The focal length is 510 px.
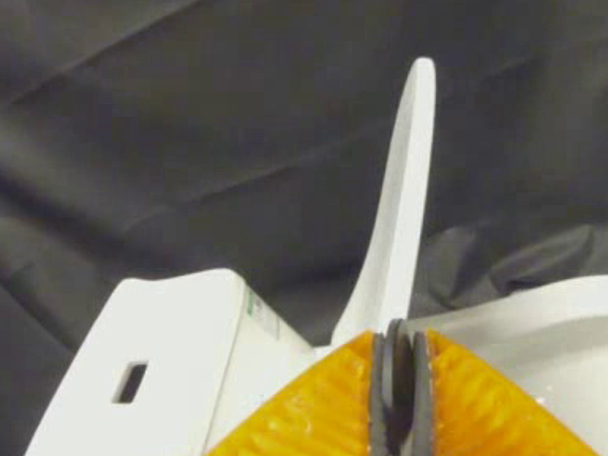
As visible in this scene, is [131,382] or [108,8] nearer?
[131,382]

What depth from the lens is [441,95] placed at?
93.1 centimetres

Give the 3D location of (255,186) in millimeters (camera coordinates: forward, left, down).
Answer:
(1102, 107, -99)

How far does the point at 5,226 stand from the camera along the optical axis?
1.192 meters

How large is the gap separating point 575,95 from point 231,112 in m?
0.704

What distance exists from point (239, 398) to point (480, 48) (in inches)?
31.27

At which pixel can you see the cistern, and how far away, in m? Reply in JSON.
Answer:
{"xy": [153, 382], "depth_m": 0.484}

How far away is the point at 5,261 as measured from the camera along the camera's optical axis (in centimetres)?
122.3

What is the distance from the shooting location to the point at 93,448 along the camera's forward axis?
0.416 m

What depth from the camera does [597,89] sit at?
874 millimetres

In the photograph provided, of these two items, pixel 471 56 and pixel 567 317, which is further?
pixel 471 56

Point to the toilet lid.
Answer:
[400,193]

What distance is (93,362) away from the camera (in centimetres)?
54.1

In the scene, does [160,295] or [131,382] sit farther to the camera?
[160,295]

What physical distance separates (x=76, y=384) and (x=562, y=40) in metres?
1.024

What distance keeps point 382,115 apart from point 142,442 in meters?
0.797

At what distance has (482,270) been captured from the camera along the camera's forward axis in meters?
1.253

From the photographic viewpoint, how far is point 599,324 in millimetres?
511

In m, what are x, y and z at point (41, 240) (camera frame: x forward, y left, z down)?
(1.228, 0.702, 0.072)

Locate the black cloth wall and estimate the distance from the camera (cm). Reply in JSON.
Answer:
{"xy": [264, 35], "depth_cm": 85.4}
